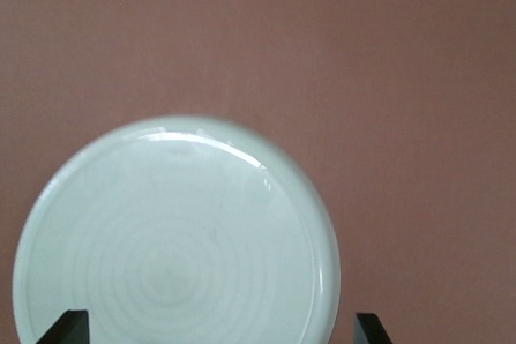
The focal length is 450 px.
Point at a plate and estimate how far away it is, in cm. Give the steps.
Pixel: (179, 229)
Opposite edges: (14, 270), (338, 270)
Size in the image = 338 - 14 = 324 px
Real size ~ 17.9 cm
Distance from the camera = focal length * real size / size in the image = 450 * 17.9 / 324 = 24.9 cm
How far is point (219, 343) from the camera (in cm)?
23.3
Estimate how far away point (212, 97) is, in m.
0.273
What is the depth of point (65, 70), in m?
0.280
